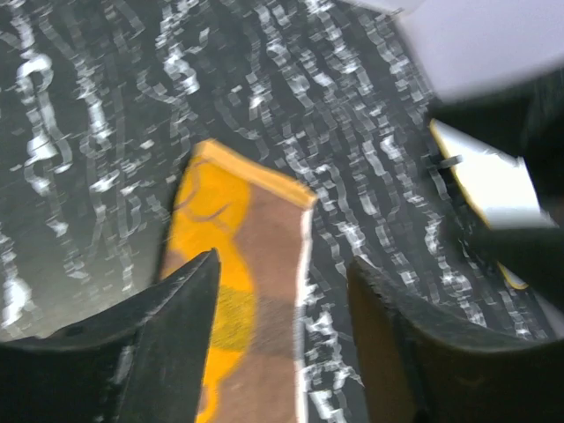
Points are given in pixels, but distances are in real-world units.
direct distance the point at (562, 272)–the point at (16, 64):
15 inches
the point at (434, 199) vs the point at (562, 272) closest:
the point at (562, 272)
the point at (315, 290) depth:
15 inches
